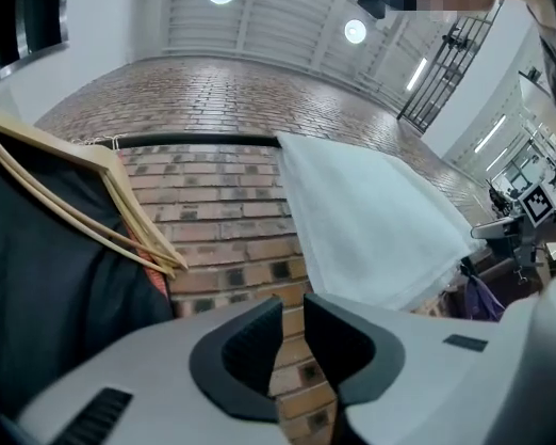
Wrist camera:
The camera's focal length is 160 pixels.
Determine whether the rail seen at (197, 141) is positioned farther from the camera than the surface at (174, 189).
No
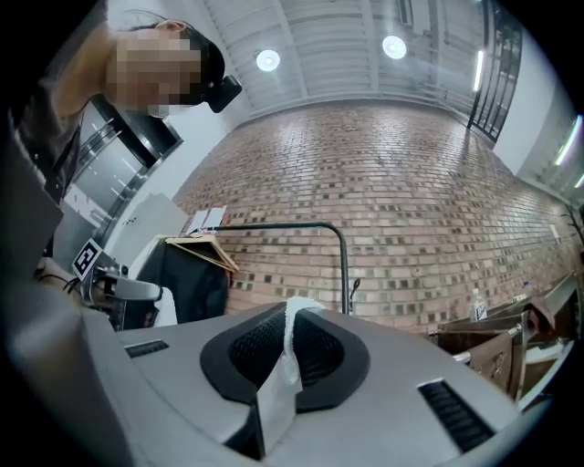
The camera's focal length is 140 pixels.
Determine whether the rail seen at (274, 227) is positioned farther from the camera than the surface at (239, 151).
No
